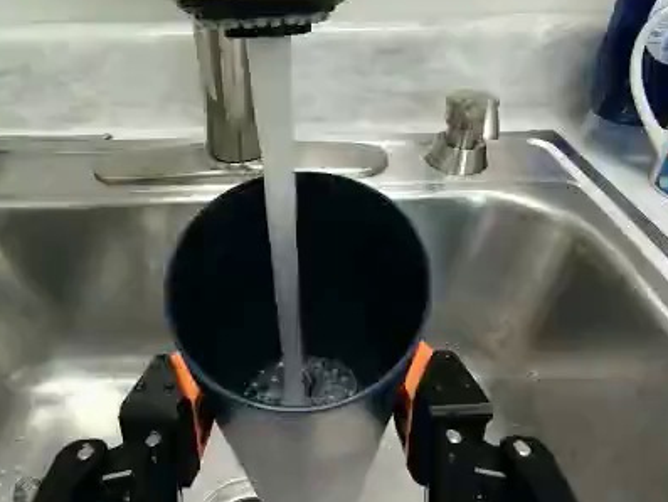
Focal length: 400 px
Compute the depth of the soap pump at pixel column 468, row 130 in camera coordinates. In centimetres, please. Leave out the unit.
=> 33.1
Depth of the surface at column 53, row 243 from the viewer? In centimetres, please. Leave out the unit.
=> 31.0
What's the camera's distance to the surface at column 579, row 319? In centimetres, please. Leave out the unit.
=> 28.8
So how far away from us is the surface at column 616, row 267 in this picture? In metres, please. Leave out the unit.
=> 0.269
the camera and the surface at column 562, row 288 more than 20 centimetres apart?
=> Yes.
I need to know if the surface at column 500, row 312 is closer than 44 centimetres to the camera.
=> Yes.
